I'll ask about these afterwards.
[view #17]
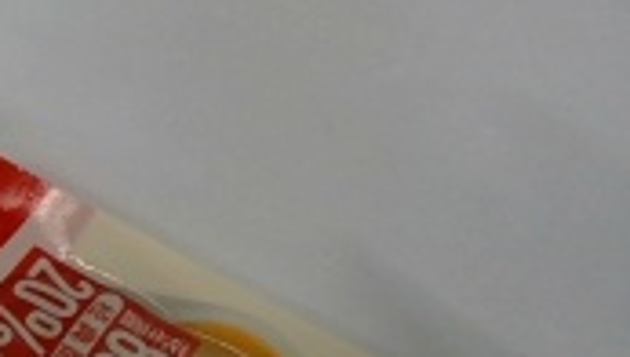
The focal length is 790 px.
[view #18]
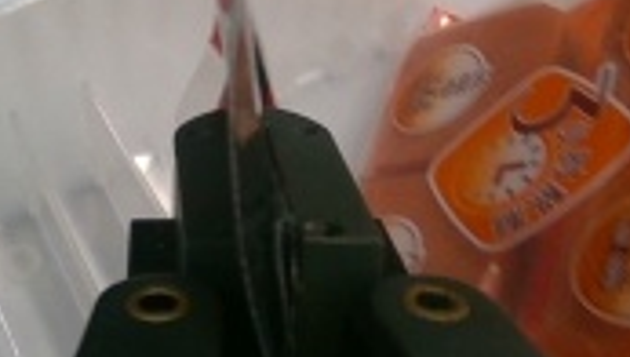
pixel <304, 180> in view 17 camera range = 14.3 cm
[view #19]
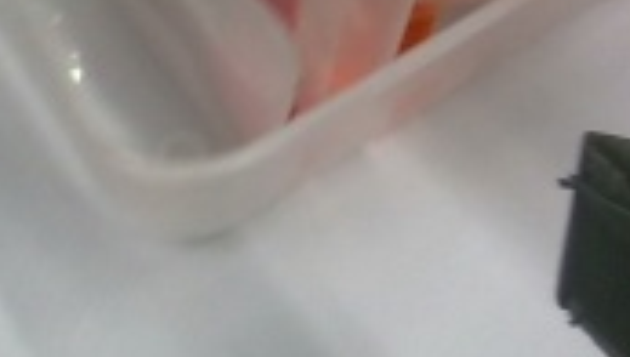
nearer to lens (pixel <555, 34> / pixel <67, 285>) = Pixel <67, 285>
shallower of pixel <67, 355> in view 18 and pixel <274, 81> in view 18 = Pixel <67, 355> in view 18
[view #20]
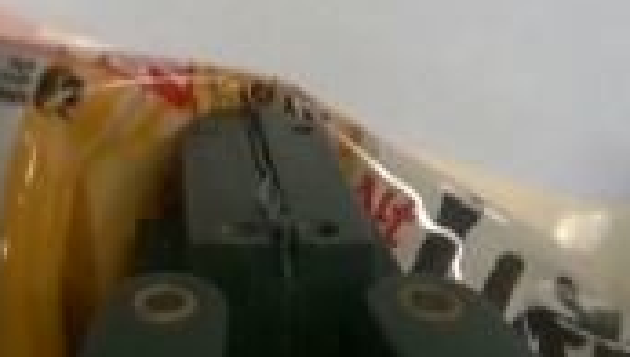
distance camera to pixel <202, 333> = 6.7 cm
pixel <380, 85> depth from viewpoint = 12.5 cm
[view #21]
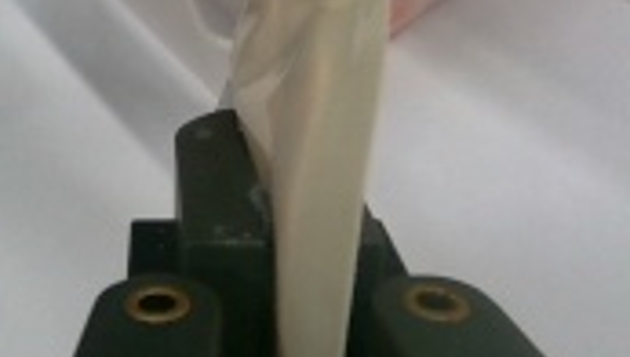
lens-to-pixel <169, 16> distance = 27.8 cm
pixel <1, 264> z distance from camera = 26.7 cm
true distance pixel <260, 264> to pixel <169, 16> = 21.4 cm
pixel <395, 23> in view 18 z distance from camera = 31.4 cm
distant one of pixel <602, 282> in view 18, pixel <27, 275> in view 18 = Pixel <27, 275> in view 18
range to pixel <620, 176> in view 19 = 9.1 cm
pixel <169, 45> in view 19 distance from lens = 20.0 cm
